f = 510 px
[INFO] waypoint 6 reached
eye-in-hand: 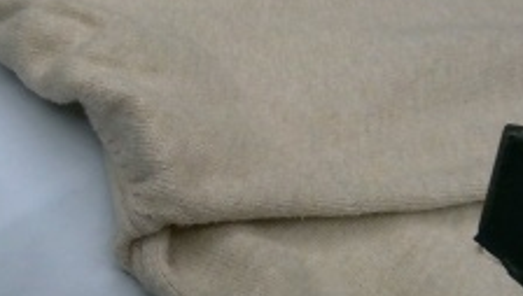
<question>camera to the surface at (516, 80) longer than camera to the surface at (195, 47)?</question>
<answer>yes</answer>
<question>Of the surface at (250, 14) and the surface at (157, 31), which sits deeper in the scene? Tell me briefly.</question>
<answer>The surface at (250, 14).</answer>
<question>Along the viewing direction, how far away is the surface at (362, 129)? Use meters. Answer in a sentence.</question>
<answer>It's about 0.19m away.</answer>
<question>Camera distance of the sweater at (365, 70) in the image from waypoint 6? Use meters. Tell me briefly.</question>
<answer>0.21m, roughly.</answer>
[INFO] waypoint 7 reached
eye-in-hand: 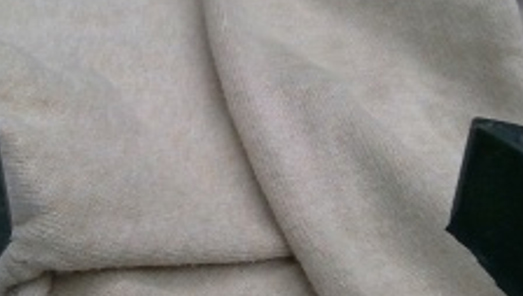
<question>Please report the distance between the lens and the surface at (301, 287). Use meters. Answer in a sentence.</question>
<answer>The surface at (301, 287) sits about 0.15m away.</answer>
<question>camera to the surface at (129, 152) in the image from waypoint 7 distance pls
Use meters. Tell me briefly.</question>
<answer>0.15m or so.</answer>
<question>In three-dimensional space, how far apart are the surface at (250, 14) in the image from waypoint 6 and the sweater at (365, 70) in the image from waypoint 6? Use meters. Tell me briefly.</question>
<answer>About 0.05m apart.</answer>
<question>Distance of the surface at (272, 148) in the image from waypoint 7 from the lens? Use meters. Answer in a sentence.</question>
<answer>It's 0.17m away.</answer>
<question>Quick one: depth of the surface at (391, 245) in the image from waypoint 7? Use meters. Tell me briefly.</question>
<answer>0.15m.</answer>
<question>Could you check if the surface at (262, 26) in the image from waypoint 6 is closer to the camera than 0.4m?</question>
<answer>yes</answer>
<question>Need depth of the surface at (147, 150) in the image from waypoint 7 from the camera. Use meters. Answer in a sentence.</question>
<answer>I'd estimate 0.16m.</answer>
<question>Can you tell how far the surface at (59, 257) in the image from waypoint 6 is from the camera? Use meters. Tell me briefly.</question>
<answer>0.14m from the camera.</answer>
